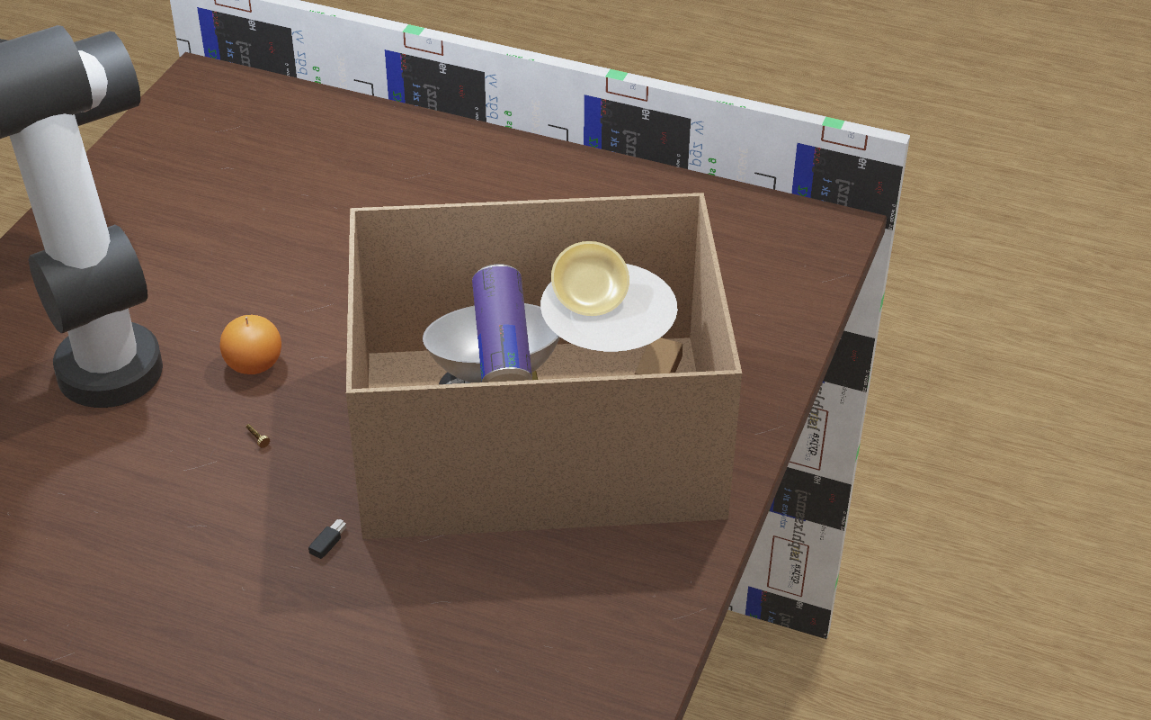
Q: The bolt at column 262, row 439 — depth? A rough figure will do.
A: I'd estimate 7 feet.
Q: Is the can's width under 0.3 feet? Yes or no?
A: Yes.
